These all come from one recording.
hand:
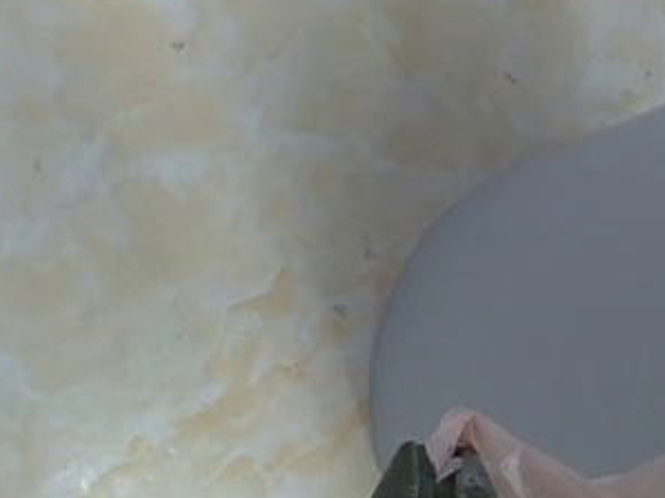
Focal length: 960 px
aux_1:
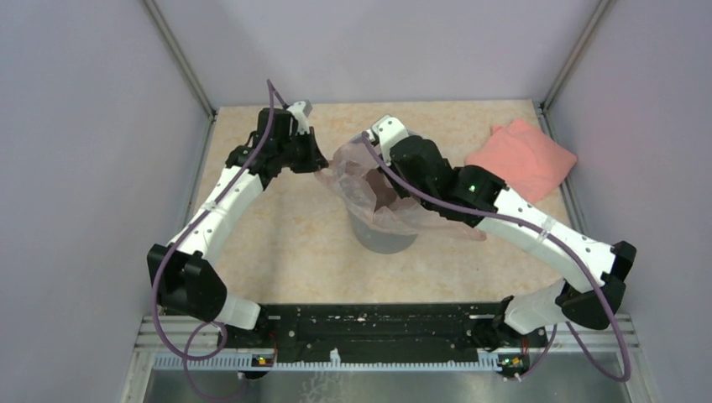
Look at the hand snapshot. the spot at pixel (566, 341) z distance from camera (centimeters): 23.4
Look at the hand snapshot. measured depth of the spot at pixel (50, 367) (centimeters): 33.1
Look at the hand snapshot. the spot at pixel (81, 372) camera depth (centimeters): 33.4
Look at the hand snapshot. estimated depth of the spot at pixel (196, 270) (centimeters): 34.7
